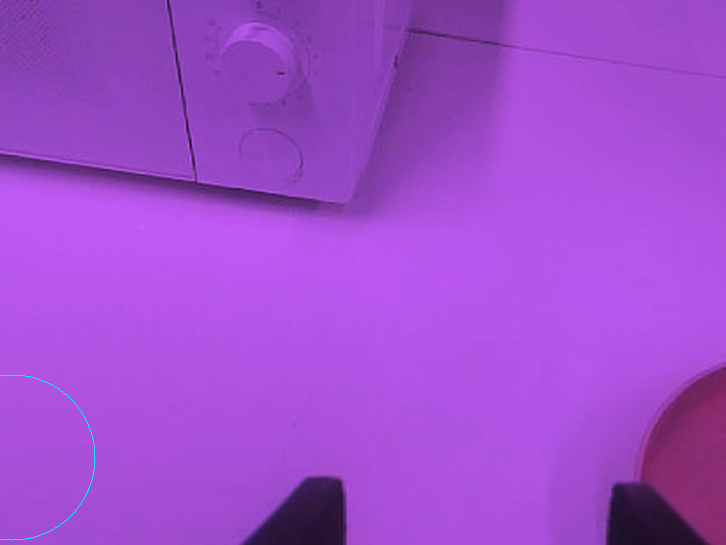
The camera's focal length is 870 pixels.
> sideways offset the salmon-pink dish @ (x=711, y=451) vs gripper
Just about 11.1 cm to the right.
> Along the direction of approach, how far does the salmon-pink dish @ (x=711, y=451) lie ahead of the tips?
Looks like 25.6 cm.
